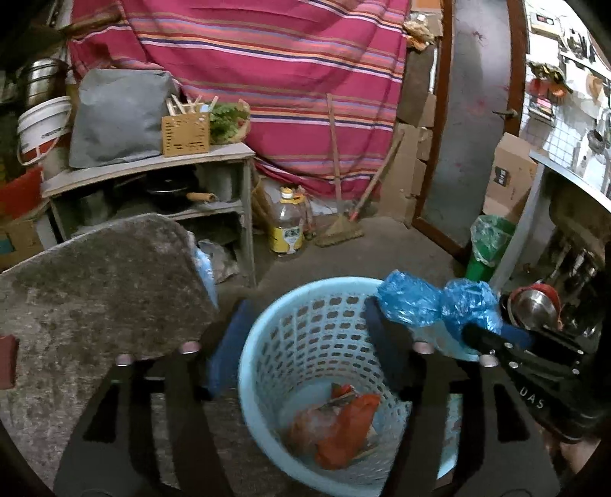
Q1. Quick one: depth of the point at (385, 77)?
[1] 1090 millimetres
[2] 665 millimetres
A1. [1] 1090 millimetres

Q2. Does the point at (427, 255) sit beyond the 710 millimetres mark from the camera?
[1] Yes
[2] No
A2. [1] Yes

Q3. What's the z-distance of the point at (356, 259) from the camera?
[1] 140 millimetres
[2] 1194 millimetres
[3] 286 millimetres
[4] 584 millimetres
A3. [2] 1194 millimetres

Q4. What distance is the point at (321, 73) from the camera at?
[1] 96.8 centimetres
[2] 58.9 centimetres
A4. [1] 96.8 centimetres

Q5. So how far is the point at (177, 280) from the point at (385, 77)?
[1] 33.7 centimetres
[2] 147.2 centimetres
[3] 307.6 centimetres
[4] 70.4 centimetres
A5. [2] 147.2 centimetres

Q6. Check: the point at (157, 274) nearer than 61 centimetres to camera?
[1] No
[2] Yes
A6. [2] Yes

